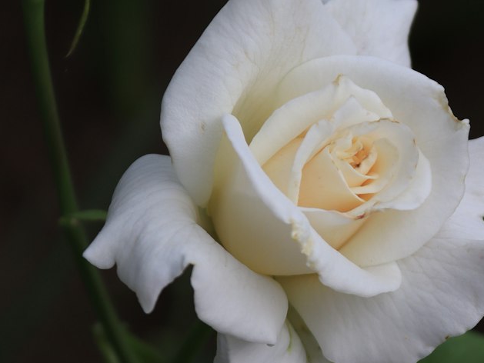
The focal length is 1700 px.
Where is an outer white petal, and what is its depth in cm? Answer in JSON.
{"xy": [244, 64], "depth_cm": 30.5}
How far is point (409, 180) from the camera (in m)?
0.301
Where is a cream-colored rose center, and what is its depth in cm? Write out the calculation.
Location: (316, 178)
Edges: (217, 231), (406, 127)
Apparent span = sqrt((406 - 217)**2 + (231 - 127)**2) = 216 px
Physical span ~ 3.8 cm
Depth = focal length * physical span / apparent span = 1700 * 3.8 / 216 = 29.9 cm
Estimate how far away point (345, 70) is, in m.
0.308
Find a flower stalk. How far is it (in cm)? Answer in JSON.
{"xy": [52, 113], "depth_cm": 31.9}
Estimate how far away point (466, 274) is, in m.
0.301
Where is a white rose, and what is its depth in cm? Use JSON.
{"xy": [312, 214], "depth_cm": 29.6}
